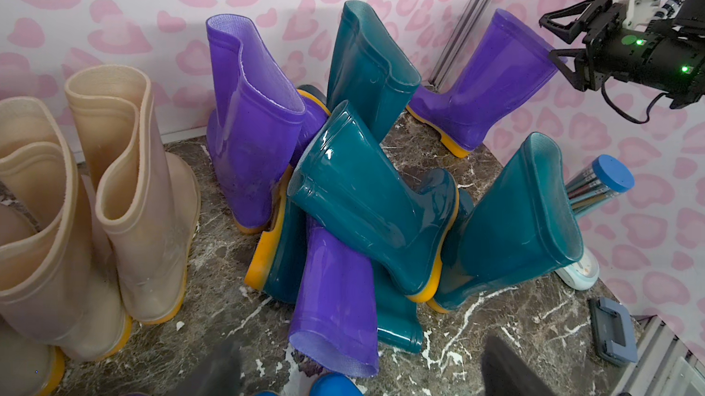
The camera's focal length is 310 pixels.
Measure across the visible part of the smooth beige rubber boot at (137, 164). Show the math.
Real size: about 28.1 cm
Edge pixels: (113, 65), (175, 313)
Size in the image = sqrt((175 - 113)^2 + (313 - 65)^2) = 256 px
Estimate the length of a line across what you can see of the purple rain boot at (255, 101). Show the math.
Real size: about 27.4 cm
Edge pixels: (255, 27), (256, 232)
Size in the image = sqrt((256 - 255)^2 + (232 - 27)^2) = 205 px
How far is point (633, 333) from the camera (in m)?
0.575
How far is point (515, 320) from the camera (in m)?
0.553
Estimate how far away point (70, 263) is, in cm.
20.4
